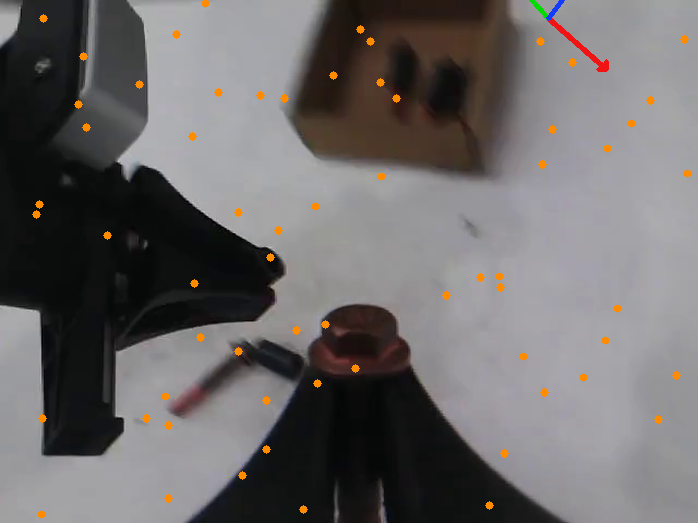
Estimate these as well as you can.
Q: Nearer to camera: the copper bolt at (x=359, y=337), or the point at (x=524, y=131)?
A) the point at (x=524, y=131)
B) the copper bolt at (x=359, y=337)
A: B)
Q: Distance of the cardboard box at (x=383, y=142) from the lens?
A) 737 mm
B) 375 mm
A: B)
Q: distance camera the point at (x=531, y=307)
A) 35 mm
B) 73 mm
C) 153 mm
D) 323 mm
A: D)
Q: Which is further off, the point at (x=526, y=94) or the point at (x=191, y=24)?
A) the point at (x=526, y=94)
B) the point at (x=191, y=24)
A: B)
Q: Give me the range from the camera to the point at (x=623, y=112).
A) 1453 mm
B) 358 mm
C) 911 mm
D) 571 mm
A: B)
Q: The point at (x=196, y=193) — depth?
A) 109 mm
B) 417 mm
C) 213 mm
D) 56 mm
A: B)
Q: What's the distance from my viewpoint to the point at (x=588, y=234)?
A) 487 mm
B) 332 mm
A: B)
